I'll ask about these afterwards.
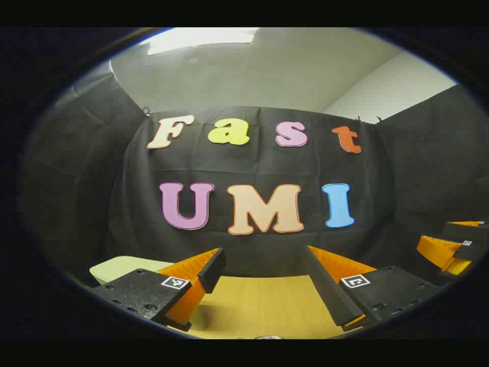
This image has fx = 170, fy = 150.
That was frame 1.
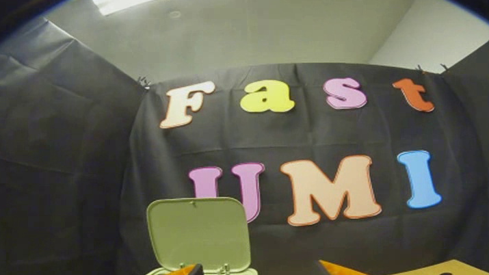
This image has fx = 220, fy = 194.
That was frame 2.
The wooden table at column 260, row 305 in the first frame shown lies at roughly 458 mm from the camera.
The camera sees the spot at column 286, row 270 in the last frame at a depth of 657 mm.
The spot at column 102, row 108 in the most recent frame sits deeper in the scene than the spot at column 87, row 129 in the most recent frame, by 117 mm.
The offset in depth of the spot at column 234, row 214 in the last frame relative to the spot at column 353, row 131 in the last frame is -435 mm.
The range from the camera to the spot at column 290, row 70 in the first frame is 1726 mm.
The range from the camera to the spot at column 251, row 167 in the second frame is 796 mm.
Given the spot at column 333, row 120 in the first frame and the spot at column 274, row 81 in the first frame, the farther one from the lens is the spot at column 274, row 81 in the first frame.
